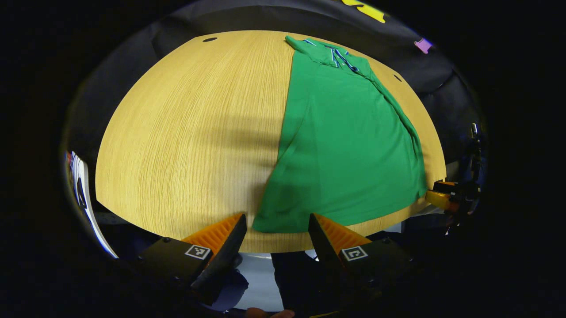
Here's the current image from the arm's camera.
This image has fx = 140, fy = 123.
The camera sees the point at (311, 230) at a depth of 13.1 cm.
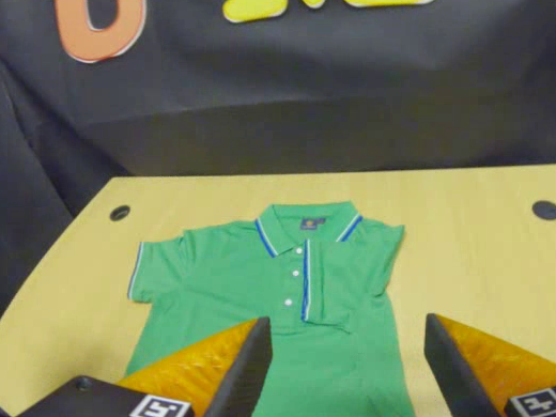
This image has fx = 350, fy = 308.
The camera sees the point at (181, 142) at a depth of 70.4 cm.
